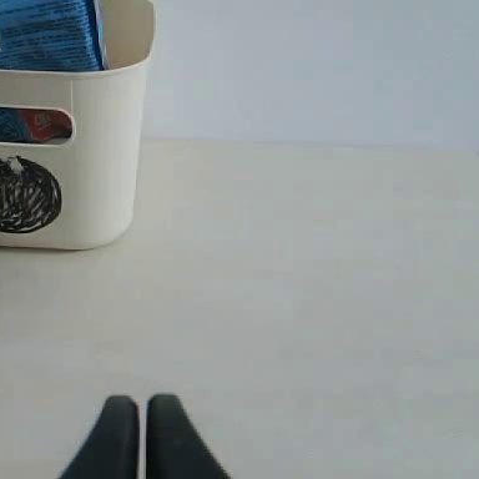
Figure out the distance from the fingertips to the circle bin at (87,171). It's 13.0 inches.
